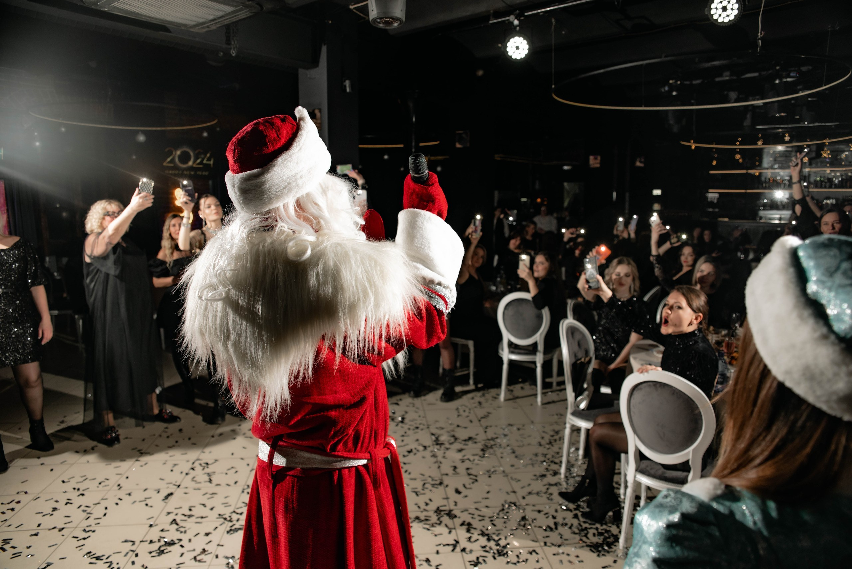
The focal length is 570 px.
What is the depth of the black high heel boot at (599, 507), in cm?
307.5
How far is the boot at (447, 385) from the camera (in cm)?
507.5
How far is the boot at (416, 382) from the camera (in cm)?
518.6
